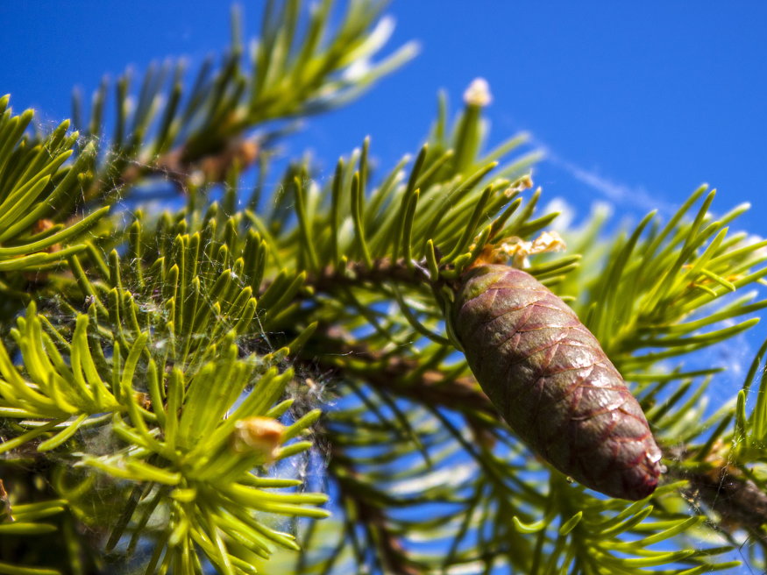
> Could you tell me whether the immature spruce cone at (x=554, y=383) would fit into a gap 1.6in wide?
Yes
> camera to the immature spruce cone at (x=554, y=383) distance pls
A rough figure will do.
17cm
